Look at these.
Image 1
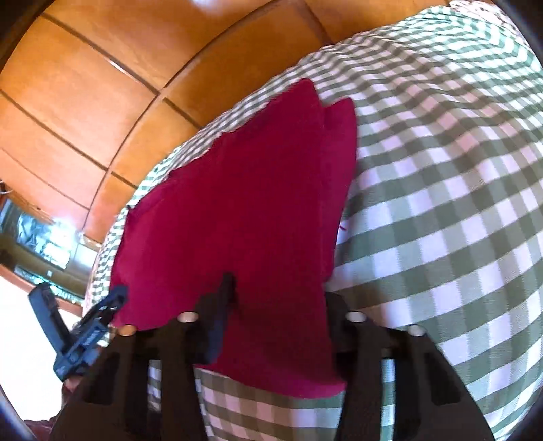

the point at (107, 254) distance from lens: 56.0 cm
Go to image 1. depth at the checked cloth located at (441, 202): 9.1 cm
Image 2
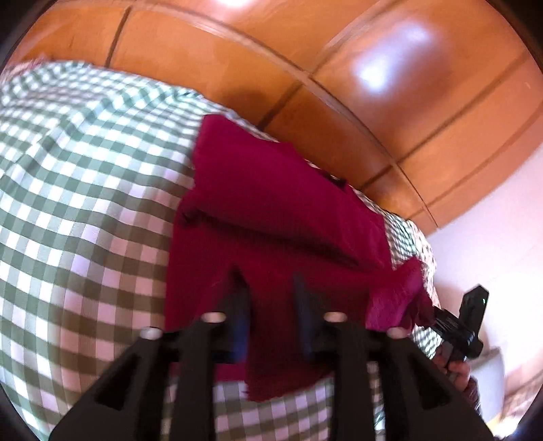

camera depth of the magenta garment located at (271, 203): 22.0 cm
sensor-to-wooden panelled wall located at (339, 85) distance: 34.4 cm
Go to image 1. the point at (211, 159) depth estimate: 22.5 cm
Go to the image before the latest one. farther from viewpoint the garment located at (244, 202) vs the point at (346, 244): the garment located at (244, 202)
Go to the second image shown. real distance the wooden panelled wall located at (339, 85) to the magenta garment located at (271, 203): 33.0 cm
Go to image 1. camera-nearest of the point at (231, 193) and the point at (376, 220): the point at (376, 220)
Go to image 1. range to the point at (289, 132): 15.7 cm
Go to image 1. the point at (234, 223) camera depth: 15.0 cm
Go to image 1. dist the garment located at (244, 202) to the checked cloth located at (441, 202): 13.3 cm
